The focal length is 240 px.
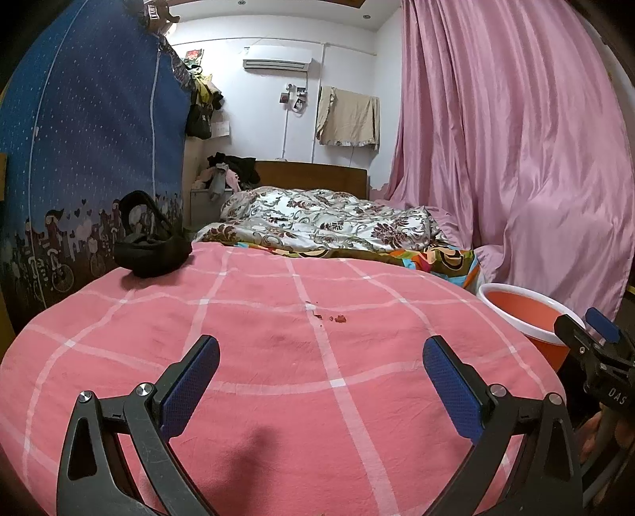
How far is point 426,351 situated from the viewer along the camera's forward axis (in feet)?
0.35

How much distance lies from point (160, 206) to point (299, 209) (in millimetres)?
835

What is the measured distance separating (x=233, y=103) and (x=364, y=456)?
3.08 m

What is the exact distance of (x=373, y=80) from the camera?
2440 mm

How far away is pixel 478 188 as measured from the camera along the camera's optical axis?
1169 mm

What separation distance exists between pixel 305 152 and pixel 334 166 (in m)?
0.38

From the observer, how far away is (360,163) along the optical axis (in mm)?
2731

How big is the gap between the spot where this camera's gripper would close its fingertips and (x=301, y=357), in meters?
0.06

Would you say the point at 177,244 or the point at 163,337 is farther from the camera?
the point at 177,244

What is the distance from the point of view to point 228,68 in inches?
80.46

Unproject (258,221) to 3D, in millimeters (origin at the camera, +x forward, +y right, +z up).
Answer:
(1245, -318, 242)

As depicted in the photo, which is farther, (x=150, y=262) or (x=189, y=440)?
(x=150, y=262)

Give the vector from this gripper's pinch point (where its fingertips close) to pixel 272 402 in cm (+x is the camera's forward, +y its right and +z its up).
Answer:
(0.2, -2.8, -4.8)

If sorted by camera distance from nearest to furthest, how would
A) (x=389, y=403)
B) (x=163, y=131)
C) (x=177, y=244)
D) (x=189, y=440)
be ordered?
1. (x=189, y=440)
2. (x=389, y=403)
3. (x=177, y=244)
4. (x=163, y=131)

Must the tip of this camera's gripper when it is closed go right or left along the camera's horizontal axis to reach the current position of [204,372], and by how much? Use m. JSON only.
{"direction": "left", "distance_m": 0.050}

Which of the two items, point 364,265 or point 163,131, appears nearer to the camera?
point 364,265

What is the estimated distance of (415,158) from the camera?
5.409 feet

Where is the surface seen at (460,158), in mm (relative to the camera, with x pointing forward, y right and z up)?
(1202, 875, 670)

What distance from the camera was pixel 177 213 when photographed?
4.963ft

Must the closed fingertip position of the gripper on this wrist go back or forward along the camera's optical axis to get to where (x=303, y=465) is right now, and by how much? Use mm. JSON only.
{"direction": "back", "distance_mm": 42}

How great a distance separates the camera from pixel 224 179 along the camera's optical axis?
2.11 m

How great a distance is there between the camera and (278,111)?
2.37 m

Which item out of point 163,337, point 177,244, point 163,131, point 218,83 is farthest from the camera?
point 218,83

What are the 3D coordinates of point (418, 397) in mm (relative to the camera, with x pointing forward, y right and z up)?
(132, 65, -84)

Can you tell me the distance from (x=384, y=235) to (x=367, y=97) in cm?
241.1

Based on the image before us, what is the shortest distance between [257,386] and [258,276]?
0.649 feet

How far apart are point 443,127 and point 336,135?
59.28 inches
